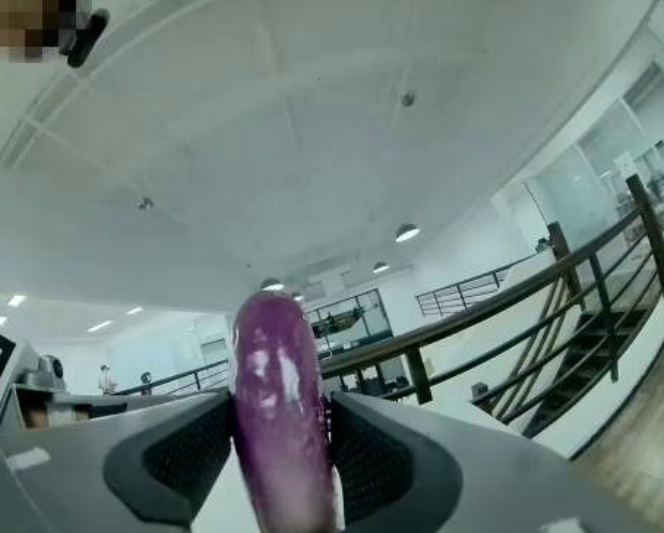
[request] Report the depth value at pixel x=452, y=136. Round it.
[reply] 4.1 metres
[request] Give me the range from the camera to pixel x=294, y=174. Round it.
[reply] 3.7 metres
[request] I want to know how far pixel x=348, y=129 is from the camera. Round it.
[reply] 3.4 metres
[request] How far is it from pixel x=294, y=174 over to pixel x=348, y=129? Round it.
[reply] 1.2 metres
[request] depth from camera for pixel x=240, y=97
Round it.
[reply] 2.2 metres
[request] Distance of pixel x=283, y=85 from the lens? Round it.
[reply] 2.3 metres
